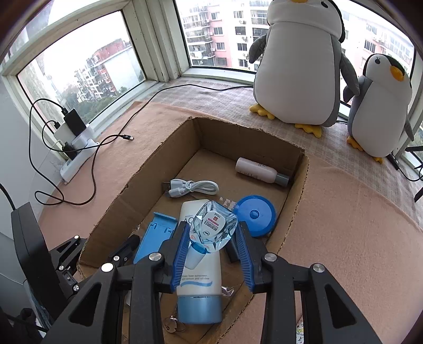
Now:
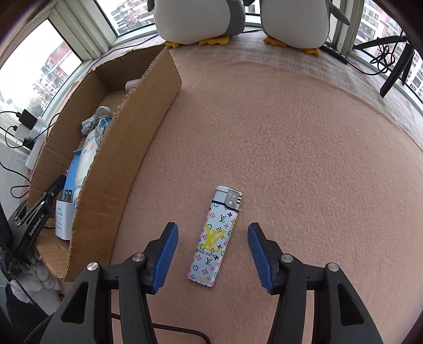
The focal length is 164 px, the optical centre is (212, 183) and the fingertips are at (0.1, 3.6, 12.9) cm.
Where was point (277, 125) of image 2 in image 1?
[354, 245]
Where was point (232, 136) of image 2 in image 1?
[328, 252]
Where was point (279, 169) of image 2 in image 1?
[349, 278]
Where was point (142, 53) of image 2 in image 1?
[269, 138]
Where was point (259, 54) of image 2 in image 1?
[345, 159]
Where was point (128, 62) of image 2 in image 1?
[244, 134]
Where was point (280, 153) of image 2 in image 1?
[352, 267]
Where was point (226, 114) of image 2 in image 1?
[327, 231]
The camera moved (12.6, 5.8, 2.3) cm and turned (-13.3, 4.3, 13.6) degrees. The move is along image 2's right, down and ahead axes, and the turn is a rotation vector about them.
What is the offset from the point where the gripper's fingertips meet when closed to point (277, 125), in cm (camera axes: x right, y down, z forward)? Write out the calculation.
Same point in image 1: (354, 245)
Lens distortion: too large to triangulate
Depth ≈ 14.8 cm
Right of the camera ≈ 6.5 cm
Down from the camera ≈ -5.9 cm
Offset = (right, down, depth) - fingertips = (6.5, -5.9, 14.8) - (0.1, 3.6, 12.9) = (6.4, -9.5, 1.9) cm
Between the fingers? no
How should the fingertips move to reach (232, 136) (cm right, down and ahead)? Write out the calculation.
Same point in image 1: (328, 252)
Lens distortion: too large to triangulate
Depth ≈ 15.2 cm
Right of the camera ≈ 1.9 cm
Down from the camera ≈ -4.5 cm
Offset = (right, down, depth) - fingertips = (1.9, -4.5, 15.2) - (0.1, 3.6, 12.9) = (1.8, -8.1, 2.3) cm
Between the fingers? no
